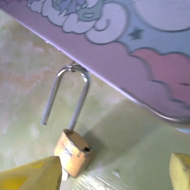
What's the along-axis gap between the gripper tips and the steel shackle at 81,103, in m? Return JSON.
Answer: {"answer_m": 0.074}
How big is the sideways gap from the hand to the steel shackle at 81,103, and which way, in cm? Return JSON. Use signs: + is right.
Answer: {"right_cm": -2.9}
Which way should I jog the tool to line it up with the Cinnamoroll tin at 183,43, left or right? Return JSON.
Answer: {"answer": "right"}
